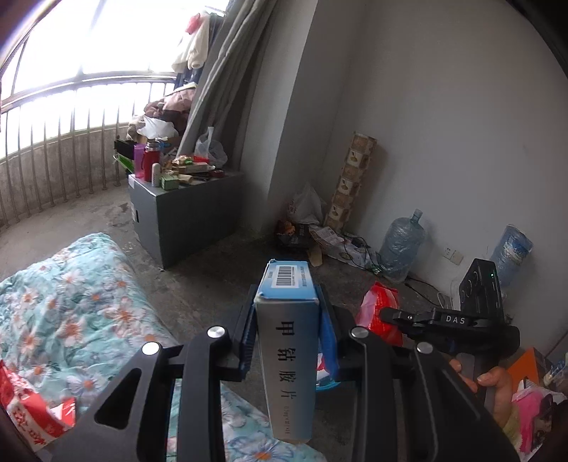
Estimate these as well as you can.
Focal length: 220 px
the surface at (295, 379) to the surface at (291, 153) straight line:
1298 mm
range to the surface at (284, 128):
1086 mm
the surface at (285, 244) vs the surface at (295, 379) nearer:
the surface at (295, 379)
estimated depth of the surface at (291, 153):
1254 mm
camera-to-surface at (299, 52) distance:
843 mm
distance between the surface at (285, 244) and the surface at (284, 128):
668 mm
